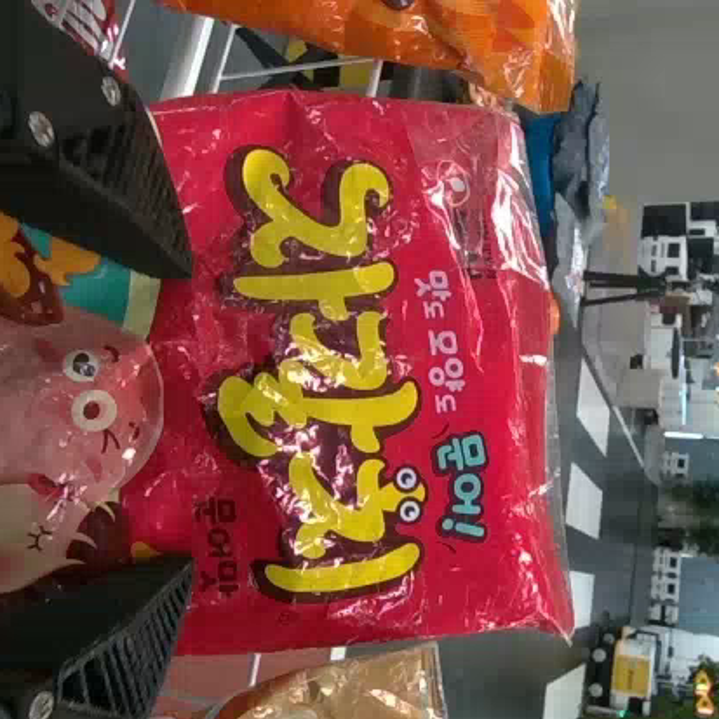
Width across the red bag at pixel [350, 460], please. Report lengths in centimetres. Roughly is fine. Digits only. 10
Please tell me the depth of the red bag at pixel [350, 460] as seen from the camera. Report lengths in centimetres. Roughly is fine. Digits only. 17
